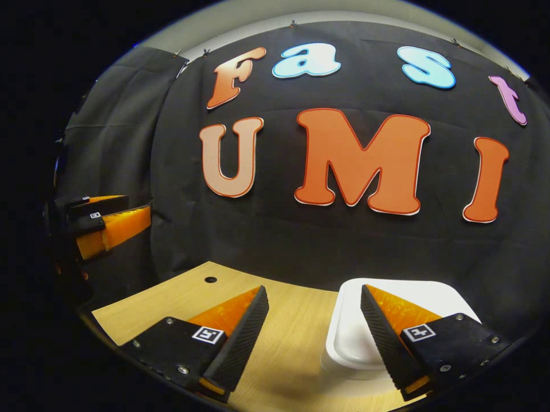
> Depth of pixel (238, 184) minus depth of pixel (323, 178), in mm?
140
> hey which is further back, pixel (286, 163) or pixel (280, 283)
pixel (280, 283)
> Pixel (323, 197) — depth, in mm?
495
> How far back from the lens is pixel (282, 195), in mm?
555
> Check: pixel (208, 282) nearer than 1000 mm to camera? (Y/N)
Y.
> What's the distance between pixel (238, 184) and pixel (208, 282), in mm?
454
